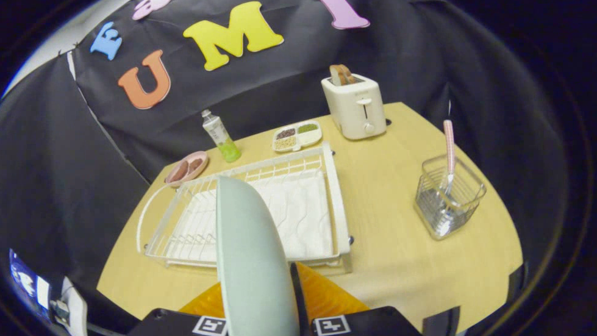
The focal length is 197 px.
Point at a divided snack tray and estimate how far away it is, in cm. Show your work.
Pixel: (297, 136)
Endpoints: (271, 144), (322, 130)
Size in the image = √((322 − 271)² + (144 − 130)²) = 53 px
True size ≈ 18.0 cm
Distance = focal length × true size / size in the image = 197 × 18.0 / 53 = 66.9 cm
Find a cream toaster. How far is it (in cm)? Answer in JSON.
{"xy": [355, 106], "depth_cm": 41.8}
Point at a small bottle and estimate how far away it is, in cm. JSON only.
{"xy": [220, 136], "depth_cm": 61.2}
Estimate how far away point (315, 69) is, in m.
0.64
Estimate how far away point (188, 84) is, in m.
0.70
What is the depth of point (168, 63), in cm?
60.0
